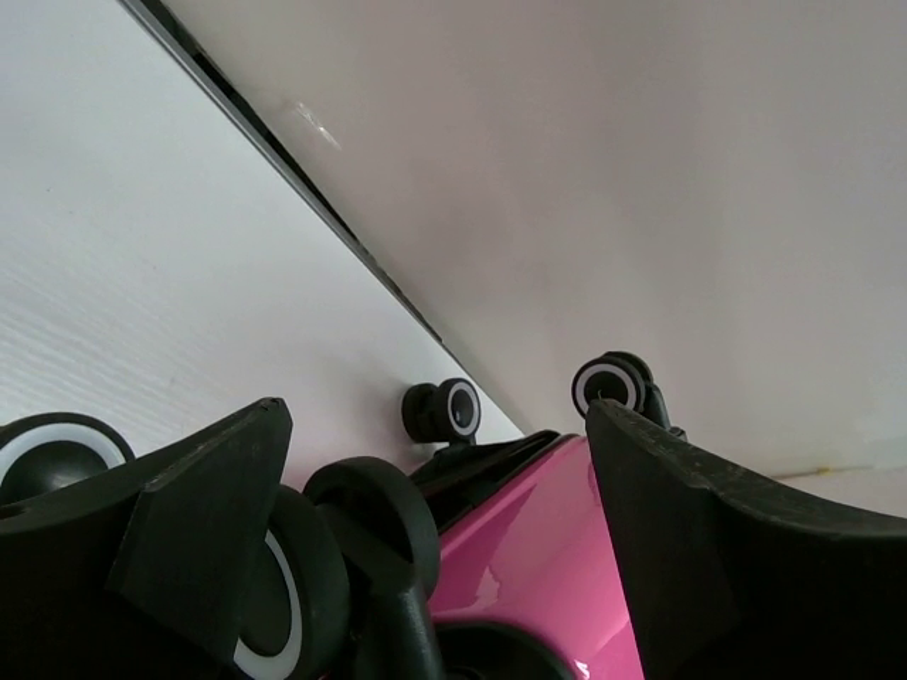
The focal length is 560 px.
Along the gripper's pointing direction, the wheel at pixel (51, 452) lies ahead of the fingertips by 7mm.
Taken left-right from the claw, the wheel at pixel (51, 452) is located 129mm left.
